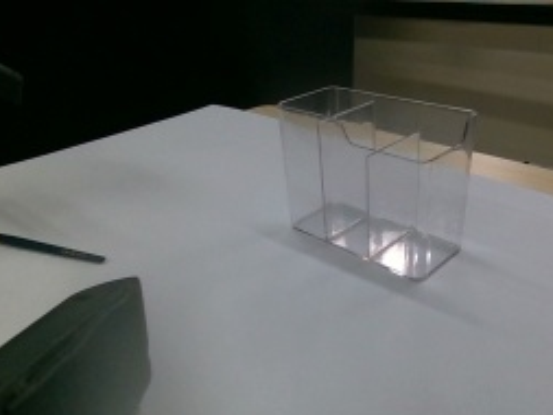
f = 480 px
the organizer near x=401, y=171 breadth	13 cm
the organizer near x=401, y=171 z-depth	28 cm
